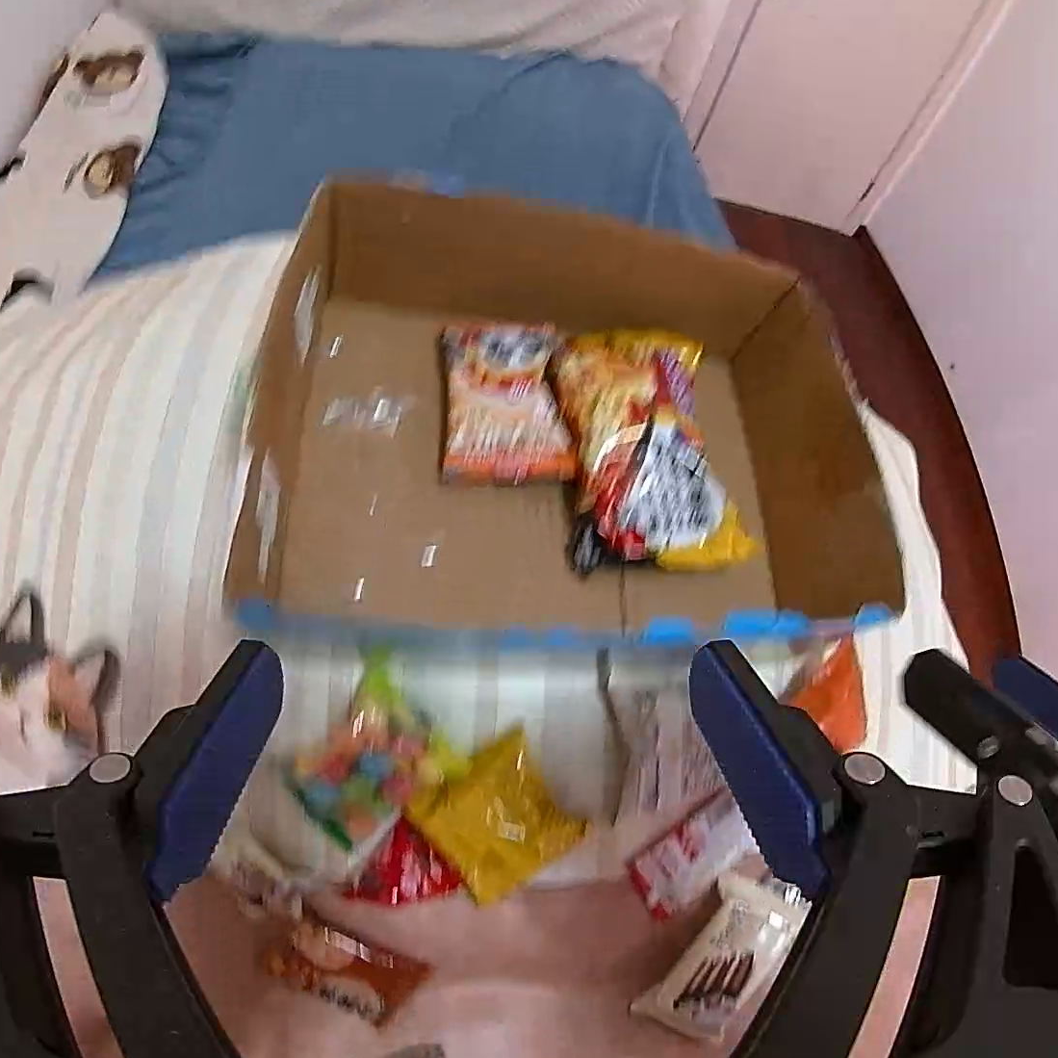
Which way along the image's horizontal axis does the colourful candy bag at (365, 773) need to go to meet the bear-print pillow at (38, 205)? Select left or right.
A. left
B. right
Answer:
A.
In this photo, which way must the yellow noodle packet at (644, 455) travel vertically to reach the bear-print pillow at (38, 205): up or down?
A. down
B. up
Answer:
B.
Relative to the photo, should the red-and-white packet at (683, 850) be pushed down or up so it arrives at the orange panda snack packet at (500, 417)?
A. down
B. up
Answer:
B.
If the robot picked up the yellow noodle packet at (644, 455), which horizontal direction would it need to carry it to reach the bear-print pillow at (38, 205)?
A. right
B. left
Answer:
B.
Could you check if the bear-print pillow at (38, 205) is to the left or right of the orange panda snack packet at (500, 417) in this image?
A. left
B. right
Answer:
A.
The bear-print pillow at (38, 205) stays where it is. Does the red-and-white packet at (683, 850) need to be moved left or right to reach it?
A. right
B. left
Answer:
B.
